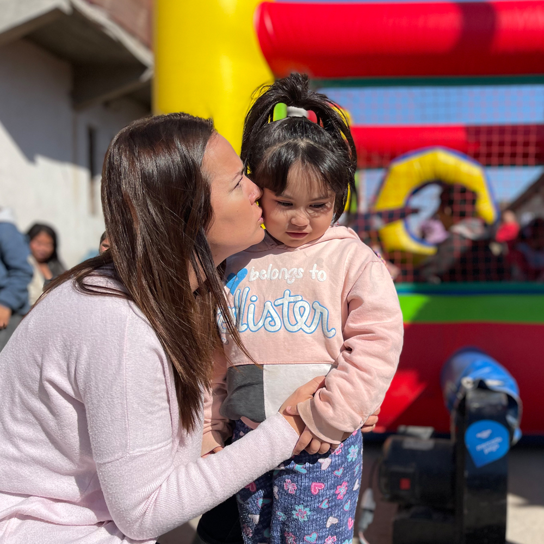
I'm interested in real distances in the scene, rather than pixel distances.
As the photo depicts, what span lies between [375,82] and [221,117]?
1.07m

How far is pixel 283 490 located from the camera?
131cm

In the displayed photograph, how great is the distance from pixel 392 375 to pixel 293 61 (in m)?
2.33

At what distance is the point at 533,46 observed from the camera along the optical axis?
9.75 ft

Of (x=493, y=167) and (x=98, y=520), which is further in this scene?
(x=493, y=167)

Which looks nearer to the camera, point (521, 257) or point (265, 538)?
point (265, 538)

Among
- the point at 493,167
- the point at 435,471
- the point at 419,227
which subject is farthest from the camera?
the point at 419,227

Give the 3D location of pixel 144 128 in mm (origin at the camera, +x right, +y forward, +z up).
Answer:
(-267, 1132, 301)

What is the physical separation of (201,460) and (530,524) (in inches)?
87.0

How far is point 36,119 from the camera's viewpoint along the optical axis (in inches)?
351

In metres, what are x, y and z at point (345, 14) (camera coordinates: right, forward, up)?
(0.41, 2.97, 1.42)

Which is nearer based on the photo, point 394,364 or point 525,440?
point 394,364

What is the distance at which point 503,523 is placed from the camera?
2203 mm

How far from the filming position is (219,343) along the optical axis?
1.39 m

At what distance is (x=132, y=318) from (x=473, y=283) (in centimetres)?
285

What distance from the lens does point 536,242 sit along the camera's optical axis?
559 centimetres

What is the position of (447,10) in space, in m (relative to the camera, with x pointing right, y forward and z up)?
(0.97, 2.96, 1.44)

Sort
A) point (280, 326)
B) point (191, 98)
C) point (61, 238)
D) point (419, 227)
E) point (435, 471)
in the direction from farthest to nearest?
point (61, 238) → point (419, 227) → point (191, 98) → point (435, 471) → point (280, 326)

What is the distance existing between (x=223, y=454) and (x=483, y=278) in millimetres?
3191

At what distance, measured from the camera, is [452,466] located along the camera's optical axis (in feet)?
7.69

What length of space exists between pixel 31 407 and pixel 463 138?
452cm

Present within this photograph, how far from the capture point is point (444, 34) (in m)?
2.95

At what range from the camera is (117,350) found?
3.28ft
